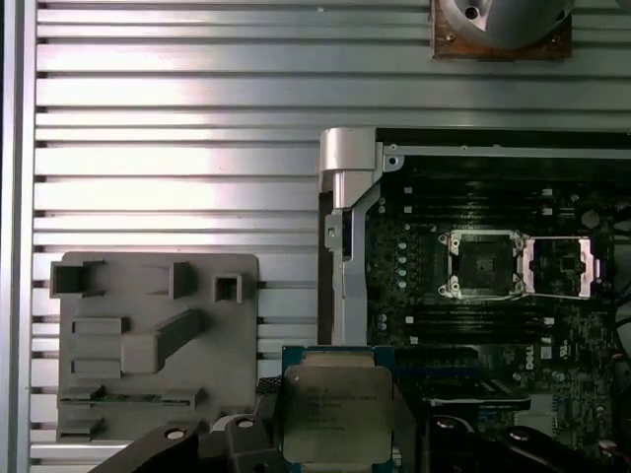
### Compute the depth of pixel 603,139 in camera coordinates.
Maybe 272 millimetres.

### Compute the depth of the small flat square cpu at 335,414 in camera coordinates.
Maybe 150 millimetres.

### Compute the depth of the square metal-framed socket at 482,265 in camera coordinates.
Maybe 419 millimetres.

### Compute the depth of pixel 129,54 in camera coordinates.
Maybe 445 millimetres.

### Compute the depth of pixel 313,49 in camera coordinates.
Maybe 446 millimetres.

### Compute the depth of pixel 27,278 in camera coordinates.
Maybe 438 millimetres.

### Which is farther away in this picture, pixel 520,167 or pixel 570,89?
That's pixel 570,89.

